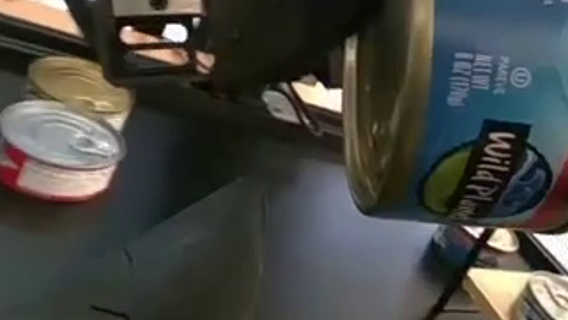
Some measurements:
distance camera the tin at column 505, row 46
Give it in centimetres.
9.2
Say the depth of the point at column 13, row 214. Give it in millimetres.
411
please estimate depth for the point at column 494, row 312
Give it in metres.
0.472
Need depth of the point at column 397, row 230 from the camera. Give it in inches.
24.3
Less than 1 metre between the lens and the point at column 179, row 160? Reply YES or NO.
YES.
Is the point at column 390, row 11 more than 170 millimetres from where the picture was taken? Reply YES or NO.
NO.
